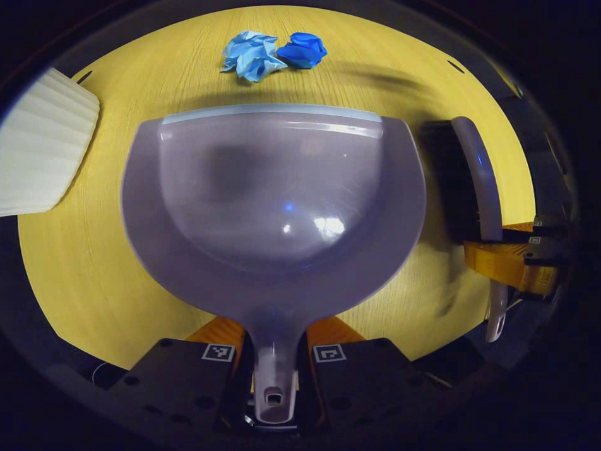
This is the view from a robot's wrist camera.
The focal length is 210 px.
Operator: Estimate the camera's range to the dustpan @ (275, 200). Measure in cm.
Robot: 14.7 centimetres.
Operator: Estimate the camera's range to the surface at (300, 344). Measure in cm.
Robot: 8.8 centimetres.
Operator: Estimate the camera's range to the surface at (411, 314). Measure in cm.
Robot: 19.1 centimetres.
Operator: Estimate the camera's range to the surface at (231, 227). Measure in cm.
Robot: 14.5 centimetres.
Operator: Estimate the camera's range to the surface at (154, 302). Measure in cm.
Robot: 14.3 centimetres.
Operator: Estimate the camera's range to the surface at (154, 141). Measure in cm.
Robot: 11.6 centimetres.
